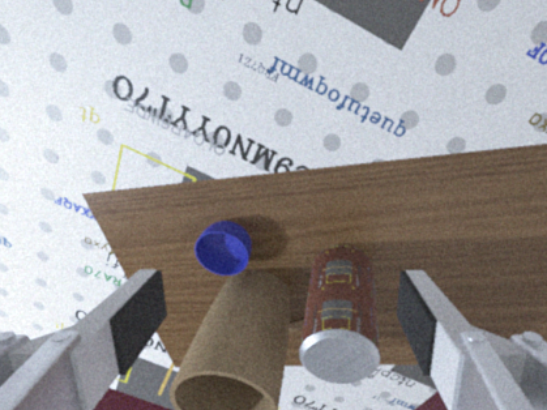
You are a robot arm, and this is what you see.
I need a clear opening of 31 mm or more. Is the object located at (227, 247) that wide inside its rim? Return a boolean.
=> True
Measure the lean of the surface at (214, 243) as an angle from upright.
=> 90°.
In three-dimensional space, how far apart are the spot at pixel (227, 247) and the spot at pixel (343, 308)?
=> 154 mm.
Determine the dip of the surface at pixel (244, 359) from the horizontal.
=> 89°.
